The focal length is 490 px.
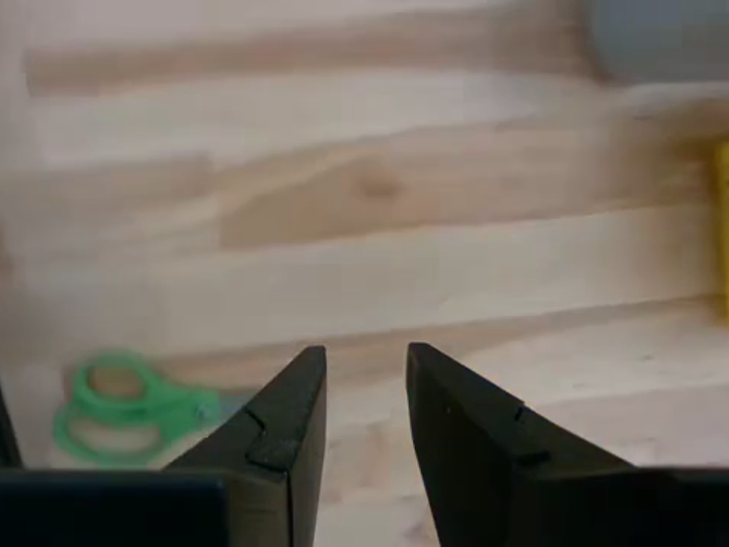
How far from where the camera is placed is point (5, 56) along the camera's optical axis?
0.189 metres

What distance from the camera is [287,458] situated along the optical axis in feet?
0.195

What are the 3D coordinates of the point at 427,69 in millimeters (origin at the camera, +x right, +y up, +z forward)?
(26, 85, 208)

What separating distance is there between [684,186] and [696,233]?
2.3cm

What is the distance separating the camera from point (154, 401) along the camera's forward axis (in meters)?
0.233

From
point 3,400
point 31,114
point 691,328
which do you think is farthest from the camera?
point 691,328

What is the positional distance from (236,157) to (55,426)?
0.534 feet

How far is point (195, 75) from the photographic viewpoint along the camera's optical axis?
0.198m

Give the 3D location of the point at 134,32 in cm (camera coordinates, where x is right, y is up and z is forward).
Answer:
(-9.4, 9.8, 19.2)

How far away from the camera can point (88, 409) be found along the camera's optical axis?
231 mm

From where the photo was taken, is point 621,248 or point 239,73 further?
point 621,248

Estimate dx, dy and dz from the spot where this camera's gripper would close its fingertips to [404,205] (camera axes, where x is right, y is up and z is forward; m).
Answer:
(0.017, 0.050, 0.111)

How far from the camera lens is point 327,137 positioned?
0.689 ft

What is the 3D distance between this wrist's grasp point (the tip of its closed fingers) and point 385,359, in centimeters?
13.1

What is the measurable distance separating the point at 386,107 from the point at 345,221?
5.1cm

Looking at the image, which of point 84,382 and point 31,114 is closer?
point 31,114

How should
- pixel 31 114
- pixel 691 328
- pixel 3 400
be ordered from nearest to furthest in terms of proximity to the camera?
1. pixel 31 114
2. pixel 3 400
3. pixel 691 328

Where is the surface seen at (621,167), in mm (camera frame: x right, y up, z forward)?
(113, 47, 228)

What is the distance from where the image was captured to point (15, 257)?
0.209 meters

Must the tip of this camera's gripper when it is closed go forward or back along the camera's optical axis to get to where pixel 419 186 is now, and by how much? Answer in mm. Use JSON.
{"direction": "forward", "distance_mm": 110}

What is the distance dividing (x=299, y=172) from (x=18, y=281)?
0.139 m

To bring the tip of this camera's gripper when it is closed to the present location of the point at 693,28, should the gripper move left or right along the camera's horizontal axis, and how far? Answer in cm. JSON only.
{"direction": "right", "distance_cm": 9.2}

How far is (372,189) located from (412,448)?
13.4cm

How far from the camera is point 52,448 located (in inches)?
9.23

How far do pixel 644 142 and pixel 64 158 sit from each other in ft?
0.831

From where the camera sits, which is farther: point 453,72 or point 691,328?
point 691,328

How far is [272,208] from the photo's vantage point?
21.5cm
